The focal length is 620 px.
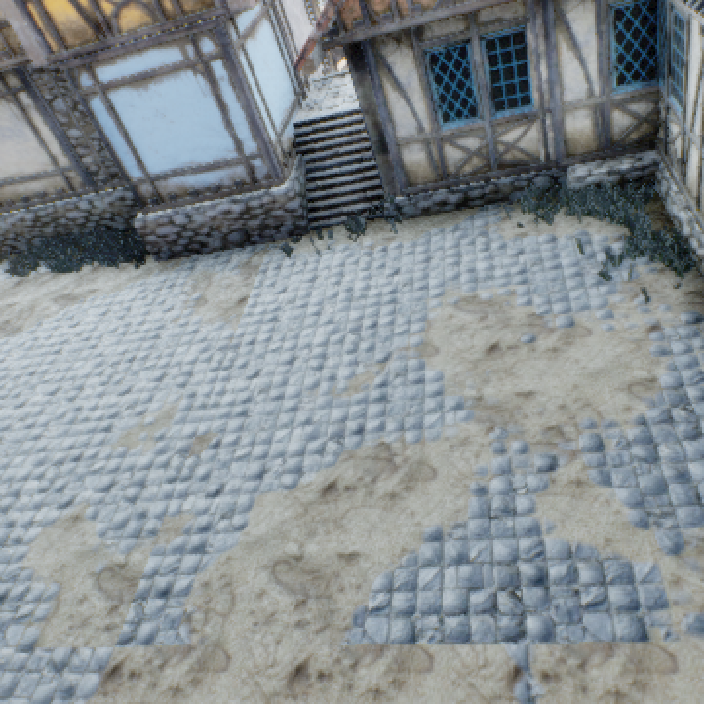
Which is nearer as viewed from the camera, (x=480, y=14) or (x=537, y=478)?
(x=537, y=478)

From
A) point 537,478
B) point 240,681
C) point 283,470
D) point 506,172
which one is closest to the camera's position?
point 240,681

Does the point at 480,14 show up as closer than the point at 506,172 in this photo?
Yes

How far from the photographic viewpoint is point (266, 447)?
8.21m

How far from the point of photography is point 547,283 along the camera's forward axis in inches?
351

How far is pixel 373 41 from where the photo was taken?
30.6 feet

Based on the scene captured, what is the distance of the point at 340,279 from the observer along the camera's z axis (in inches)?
413

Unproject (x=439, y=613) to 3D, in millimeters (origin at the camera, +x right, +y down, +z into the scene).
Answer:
(832, 2437, 6027)

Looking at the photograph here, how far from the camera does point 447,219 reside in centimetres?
1091

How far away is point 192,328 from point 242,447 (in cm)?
316

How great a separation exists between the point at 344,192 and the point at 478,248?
3.20 m

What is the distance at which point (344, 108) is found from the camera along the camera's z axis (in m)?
12.3

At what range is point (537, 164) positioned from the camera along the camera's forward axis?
408 inches

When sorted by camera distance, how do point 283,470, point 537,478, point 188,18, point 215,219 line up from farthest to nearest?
1. point 215,219
2. point 188,18
3. point 283,470
4. point 537,478

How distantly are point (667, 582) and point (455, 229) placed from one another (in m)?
6.58

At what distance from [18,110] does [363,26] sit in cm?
819

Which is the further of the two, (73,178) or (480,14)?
(73,178)

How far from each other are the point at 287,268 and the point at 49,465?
4.92 meters

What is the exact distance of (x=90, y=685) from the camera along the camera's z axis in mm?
6552

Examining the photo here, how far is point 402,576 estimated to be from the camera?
6.40 meters

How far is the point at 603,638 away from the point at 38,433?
8293 mm

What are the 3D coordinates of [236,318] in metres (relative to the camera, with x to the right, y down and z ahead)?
(-1.93, -0.59, 10.52)

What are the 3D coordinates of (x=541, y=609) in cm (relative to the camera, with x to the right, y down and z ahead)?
(172, 231, 578)
